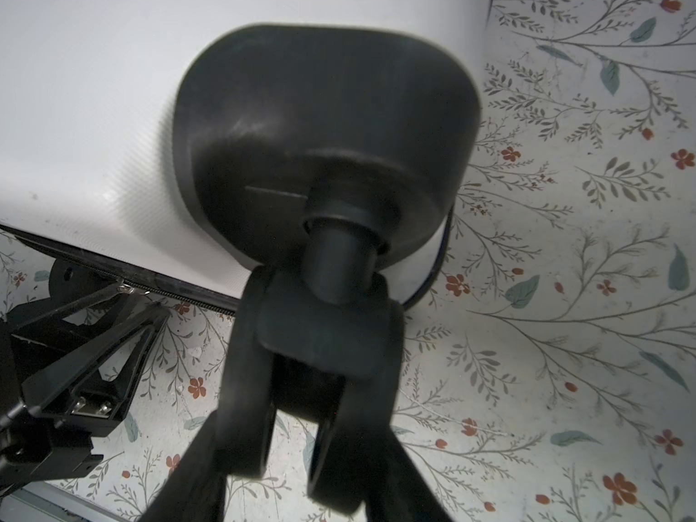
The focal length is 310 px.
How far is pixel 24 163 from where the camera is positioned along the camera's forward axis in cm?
7.1

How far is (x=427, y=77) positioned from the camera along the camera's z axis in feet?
0.19

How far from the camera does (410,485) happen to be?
0.06 metres

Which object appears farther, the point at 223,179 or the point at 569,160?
the point at 569,160

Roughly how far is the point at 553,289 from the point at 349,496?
0.900 feet

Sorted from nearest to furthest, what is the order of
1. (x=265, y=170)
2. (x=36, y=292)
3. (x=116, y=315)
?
(x=265, y=170), (x=116, y=315), (x=36, y=292)

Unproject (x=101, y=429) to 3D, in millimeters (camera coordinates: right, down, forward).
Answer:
(-159, 102, 176)

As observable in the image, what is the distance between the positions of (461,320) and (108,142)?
0.891 feet

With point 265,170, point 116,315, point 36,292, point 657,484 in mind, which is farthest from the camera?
point 36,292

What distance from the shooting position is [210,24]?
68mm

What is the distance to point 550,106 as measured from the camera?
1.051ft

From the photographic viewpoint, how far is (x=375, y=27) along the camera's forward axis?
0.06m

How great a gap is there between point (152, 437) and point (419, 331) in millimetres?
259

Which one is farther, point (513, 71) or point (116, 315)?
point (513, 71)

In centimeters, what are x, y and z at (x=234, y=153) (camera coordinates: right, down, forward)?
(-2.4, -2.2, 6.2)

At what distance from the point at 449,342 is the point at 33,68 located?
0.952 feet

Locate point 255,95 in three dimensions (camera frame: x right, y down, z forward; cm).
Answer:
(-1.9, -3.1, 5.9)

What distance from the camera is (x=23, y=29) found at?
76 millimetres

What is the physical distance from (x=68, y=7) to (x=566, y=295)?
1.118 ft

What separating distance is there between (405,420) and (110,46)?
0.28 meters

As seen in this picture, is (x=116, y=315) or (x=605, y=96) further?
(x=605, y=96)

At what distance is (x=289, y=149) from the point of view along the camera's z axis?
0.06 m

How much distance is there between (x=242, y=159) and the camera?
0.205 feet
